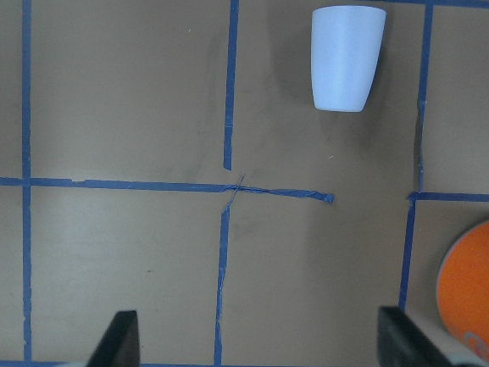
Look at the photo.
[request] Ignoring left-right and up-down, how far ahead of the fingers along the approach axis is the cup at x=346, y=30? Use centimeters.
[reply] Close to 26.5 centimeters.
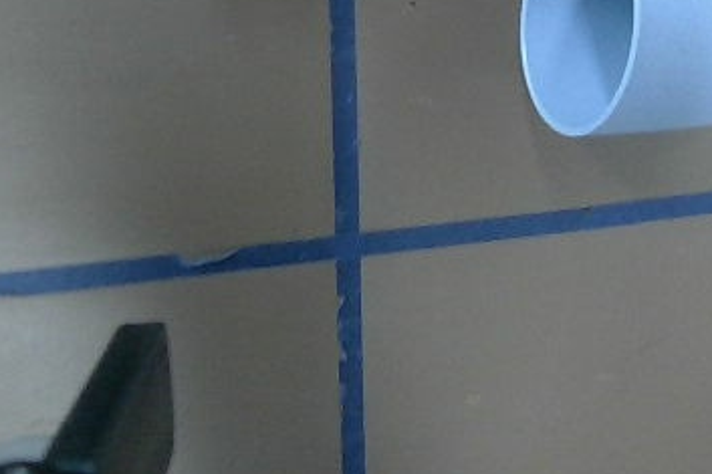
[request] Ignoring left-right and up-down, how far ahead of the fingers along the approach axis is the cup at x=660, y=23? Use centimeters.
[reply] Close to 15.1 centimeters.
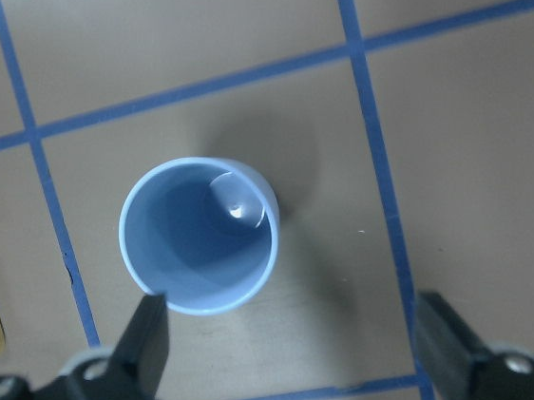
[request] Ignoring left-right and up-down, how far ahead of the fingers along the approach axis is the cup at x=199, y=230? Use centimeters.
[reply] Close to 14.3 centimeters.
